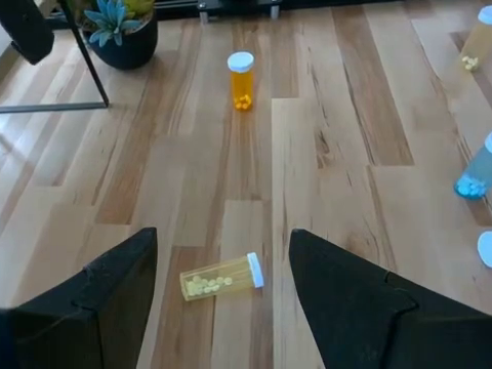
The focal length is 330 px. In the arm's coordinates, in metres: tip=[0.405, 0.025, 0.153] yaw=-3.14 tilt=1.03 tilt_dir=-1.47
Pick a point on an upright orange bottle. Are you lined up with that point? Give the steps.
Upright orange bottle: pixel (241, 79)
Going straight down, the gripper lands at: (251, 355)
Offset right in the image ≈ 0.016 m, after correcting for the viewing angle (in raw pixels, the point is left of the landing spot)
Offset up in the image ≈ 0.260 m
Image right, in the arm's axes = (cos(yaw), sin(yaw)) = (cos(-3.14), sin(-3.14)) = (-1.000, -0.002)
Image up, in the arm's axes = (-sin(yaw), cos(yaw)) = (0.002, -1.000)
Move = offset right * image right + offset up * image up = 0.016 * (-1.000, -0.002) + 0.260 * (0.002, -1.000) = (-0.015, -0.260) m
Goal = tip + move = (0.405, 0.025) + (-0.015, -0.260) = (0.390, -0.235) m
Distance to move = sqrt((-0.015)^2 + (-0.260)^2) = 0.260 m
Lined up (within 0.02 m)? 0.260 >= 0.02, so no
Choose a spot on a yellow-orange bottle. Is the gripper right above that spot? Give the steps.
Yellow-orange bottle: pixel (221, 281)
Going straight down, the gripper lands at: (251, 355)
Offset right in the image ≈ -0.019 m
Offset up in the image ≈ 0.057 m
Image right, in the arm's axes = (cos(yaw), sin(yaw)) = (cos(-3.14), sin(-3.14)) = (-1.000, -0.002)
Image up, in the arm's axes = (-sin(yaw), cos(yaw)) = (0.002, -1.000)
Move = offset right * image right + offset up * image up = -0.019 * (-1.000, -0.002) + 0.057 * (0.002, -1.000) = (0.019, -0.057) m
Goal = tip + move = (0.405, 0.025) + (0.019, -0.057) = (0.424, -0.032) m
Distance to move = sqrt(0.019^2 + (-0.057)^2) = 0.060 m
Lined up (within 0.02 m)? 0.060 >= 0.02, so no
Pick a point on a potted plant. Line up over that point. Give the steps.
Potted plant: pixel (114, 25)
Going straight down, the gripper lands at: (251, 355)
Offset right in the image ≈ -0.126 m
Offset up in the image ≈ 0.346 m
Image right, in the arm's axes = (cos(yaw), sin(yaw)) = (cos(-3.14), sin(-3.14)) = (-1.000, -0.002)
Image up, in the arm's axes = (-sin(yaw), cos(yaw)) = (0.002, -1.000)
Move = offset right * image right + offset up * image up = -0.126 * (-1.000, -0.002) + 0.346 * (0.002, -1.000) = (0.127, -0.346) m
Goal = tip + move = (0.405, 0.025) + (0.127, -0.346) = (0.532, -0.321) m
Distance to move = sqrt(0.127^2 + (-0.346)^2) = 0.369 m
Lined up before moving (within 0.02 m)? 0.369 >= 0.02, so no
